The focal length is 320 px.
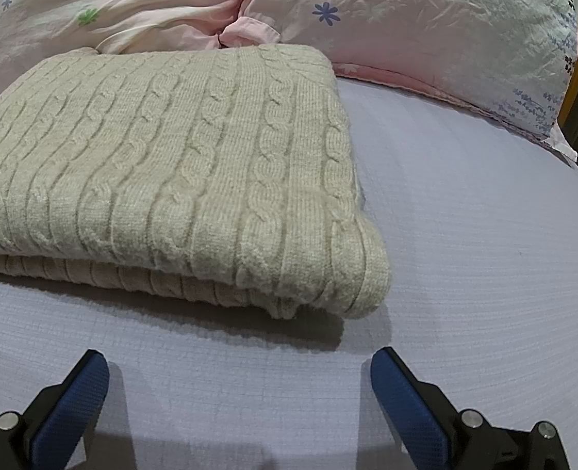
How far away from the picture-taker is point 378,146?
218 millimetres

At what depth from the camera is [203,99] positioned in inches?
5.50

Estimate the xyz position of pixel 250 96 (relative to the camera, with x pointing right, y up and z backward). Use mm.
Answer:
(-16, 67, -144)

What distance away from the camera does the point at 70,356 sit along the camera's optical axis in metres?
0.10

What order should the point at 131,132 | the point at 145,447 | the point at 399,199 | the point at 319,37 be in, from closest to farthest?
the point at 145,447 → the point at 131,132 → the point at 399,199 → the point at 319,37

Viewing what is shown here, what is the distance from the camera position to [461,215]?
188 millimetres

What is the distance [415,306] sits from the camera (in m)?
0.14

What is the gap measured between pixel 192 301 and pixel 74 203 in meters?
0.06

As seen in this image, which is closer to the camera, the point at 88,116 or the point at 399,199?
the point at 88,116

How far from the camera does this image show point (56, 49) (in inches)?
9.08

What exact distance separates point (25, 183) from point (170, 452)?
118 millimetres

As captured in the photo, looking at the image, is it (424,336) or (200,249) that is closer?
(200,249)

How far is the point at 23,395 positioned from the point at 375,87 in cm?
34.9

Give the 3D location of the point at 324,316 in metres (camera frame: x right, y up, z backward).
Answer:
(0.015, -0.033, -0.131)

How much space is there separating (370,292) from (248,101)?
0.330 ft

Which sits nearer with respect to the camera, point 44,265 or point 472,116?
point 44,265

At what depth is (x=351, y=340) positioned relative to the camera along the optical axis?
126mm

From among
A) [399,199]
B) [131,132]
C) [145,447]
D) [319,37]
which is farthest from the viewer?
[319,37]

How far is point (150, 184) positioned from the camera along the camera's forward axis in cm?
10.1

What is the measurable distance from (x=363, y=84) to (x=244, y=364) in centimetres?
27.8

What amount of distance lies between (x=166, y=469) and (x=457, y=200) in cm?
21.8

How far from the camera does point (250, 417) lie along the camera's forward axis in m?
0.10

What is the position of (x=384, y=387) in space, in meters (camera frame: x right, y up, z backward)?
(0.036, -0.051, -0.101)
